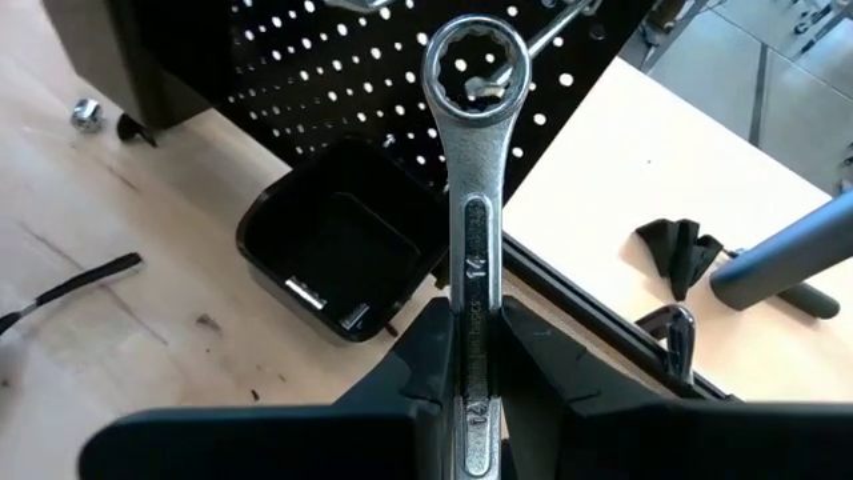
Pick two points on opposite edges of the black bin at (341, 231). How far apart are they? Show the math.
Actual span ≈ 11.5 cm
Edge pixels: (287, 306), (398, 167)
Apparent span = √((398 − 287)² + (306 − 167)²) = 178 px
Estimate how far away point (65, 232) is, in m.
0.293
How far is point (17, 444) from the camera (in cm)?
22.7
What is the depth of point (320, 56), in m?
0.277
